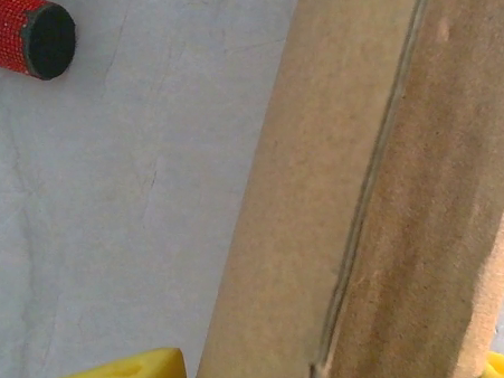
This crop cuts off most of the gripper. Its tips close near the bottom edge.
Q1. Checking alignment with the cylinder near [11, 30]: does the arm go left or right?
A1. Left.

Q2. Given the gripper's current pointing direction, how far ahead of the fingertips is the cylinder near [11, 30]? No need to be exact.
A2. 0.15 m.

